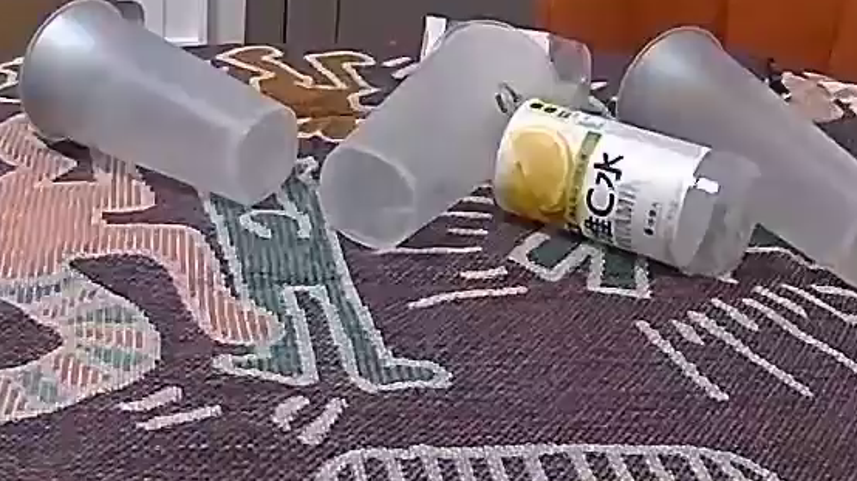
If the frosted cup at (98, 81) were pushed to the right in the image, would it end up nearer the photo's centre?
Yes
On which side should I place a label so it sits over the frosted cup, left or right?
Left
